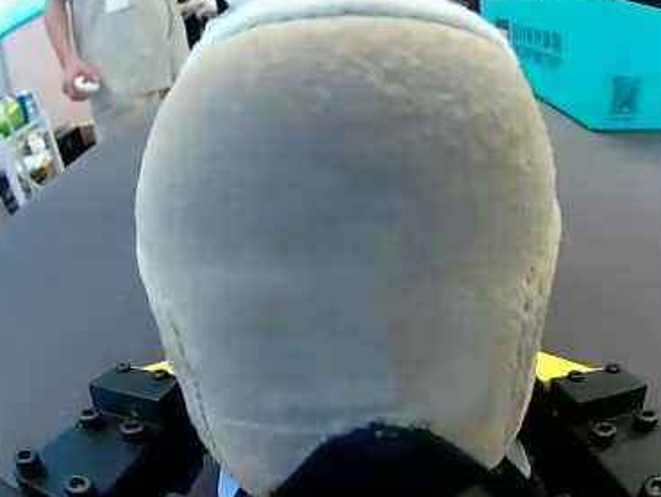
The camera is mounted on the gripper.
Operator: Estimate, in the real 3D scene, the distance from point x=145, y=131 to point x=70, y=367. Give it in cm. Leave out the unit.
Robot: 44.2
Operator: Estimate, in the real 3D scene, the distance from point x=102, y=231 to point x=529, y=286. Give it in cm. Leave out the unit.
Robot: 29.6
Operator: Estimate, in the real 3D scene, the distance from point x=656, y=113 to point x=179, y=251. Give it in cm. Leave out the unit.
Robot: 45.7
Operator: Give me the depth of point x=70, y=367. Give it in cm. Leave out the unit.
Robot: 15.0
